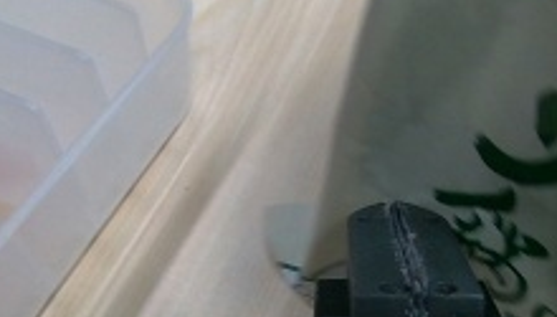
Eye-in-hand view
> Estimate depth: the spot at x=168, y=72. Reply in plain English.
Its depth is about 0.209m.
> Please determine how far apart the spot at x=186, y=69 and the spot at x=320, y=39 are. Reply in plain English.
Just about 0.083m.
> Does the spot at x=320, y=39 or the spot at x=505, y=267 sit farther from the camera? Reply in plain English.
That's the spot at x=320, y=39.
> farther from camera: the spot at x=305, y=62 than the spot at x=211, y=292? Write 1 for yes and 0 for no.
1
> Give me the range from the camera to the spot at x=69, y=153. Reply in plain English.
0.168m, roughly.
